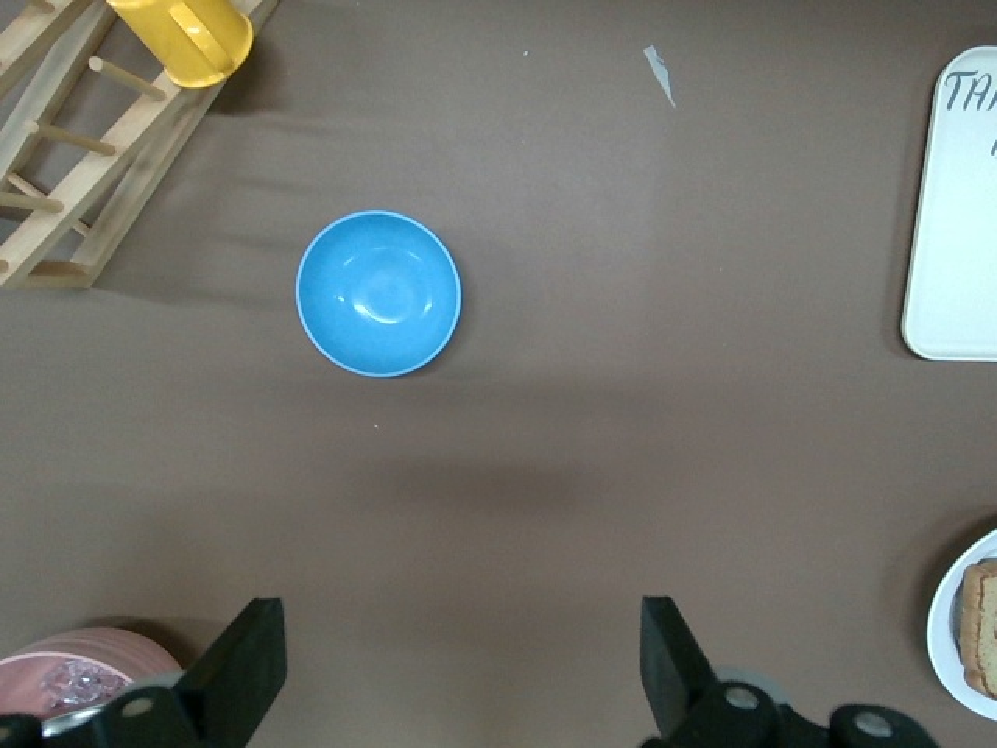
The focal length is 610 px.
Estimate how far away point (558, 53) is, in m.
0.506
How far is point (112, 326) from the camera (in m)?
0.545
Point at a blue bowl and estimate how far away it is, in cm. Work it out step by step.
Location: (377, 295)
Opposite edges: (296, 294), (461, 294)
Apparent span = 461 - 296 = 165 px
Real span ≈ 13.6 cm
Depth = focal length * real span / apparent span = 610 * 13.6 / 165 = 50.3 cm
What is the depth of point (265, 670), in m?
0.138
